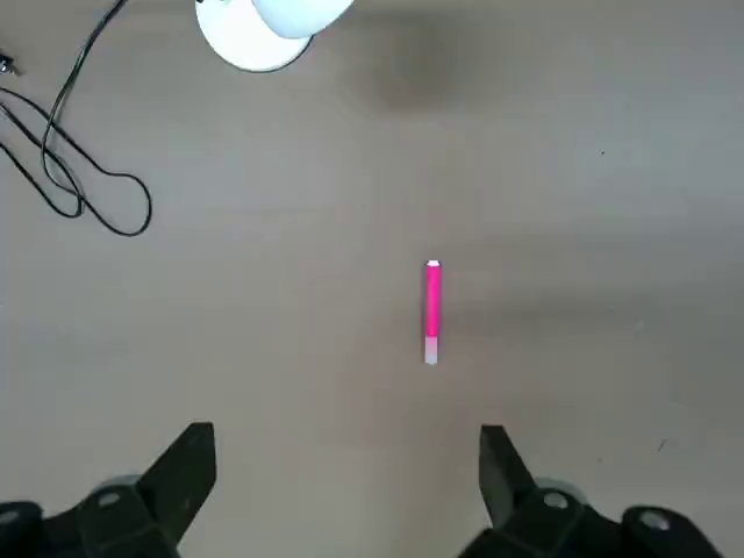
How far left or right of the fingertips is the pink marker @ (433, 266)?
1) right 7.4cm
2) left 7.4cm
1
By how much should the gripper move forward to bring its tips level with the pink marker?
1) 41.3cm
2) 20.7cm
1
Check the wrist cam and decide if the hand goes up or down to aim at the pink marker.
1) up
2) down
1
